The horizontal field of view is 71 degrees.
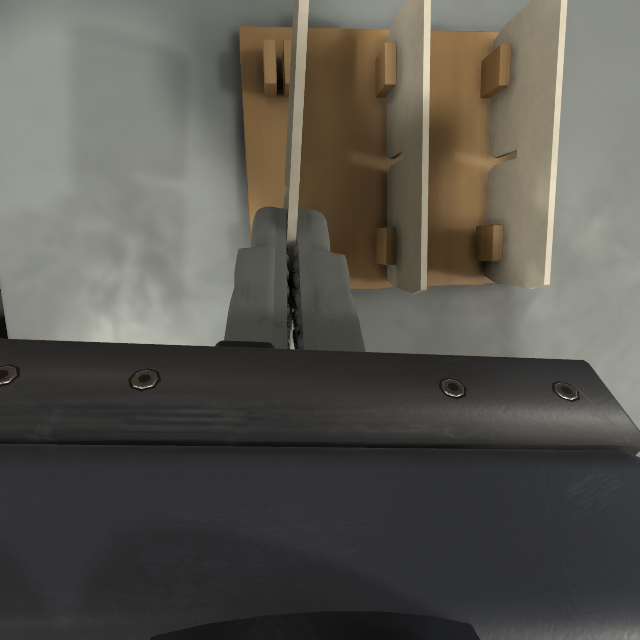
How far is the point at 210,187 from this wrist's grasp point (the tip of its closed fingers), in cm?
11.2

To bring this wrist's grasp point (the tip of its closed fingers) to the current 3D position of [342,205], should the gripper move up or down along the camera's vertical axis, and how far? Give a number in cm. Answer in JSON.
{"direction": "up", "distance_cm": 3.4}

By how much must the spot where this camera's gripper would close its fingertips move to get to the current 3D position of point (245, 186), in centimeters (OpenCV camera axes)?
(-3.1, -4.5, 9.3)

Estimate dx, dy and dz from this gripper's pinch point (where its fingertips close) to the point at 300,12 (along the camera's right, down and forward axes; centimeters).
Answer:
(0.6, -5.8, -3.2)

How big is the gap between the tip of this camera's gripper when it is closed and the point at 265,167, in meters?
0.101

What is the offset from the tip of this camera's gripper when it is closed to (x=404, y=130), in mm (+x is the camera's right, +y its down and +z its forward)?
(52, -61, 57)

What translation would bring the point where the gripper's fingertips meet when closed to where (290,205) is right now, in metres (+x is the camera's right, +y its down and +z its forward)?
(0.002, -0.004, -0.023)

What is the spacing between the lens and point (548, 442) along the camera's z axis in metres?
0.070

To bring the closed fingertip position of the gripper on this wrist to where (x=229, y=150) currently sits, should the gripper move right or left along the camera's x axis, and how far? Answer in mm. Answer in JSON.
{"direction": "left", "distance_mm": 39}

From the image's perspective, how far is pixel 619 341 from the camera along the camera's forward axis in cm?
29.6

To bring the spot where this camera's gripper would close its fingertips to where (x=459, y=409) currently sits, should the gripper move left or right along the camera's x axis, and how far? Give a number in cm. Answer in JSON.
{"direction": "right", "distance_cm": 3.4}

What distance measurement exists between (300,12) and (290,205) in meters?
0.054

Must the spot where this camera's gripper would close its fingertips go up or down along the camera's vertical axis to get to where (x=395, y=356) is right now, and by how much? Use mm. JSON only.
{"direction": "down", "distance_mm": 38}

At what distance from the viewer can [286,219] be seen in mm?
149

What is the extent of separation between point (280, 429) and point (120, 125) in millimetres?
236

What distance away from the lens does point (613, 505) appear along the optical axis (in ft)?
0.199

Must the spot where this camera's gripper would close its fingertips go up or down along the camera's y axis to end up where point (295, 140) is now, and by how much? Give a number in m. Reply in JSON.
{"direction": "up", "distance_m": 0.023}

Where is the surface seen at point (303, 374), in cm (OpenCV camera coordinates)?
(-0.3, 0.9, 7.5)

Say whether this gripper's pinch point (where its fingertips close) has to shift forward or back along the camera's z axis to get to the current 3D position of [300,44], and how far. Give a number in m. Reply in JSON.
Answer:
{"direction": "back", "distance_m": 0.030}
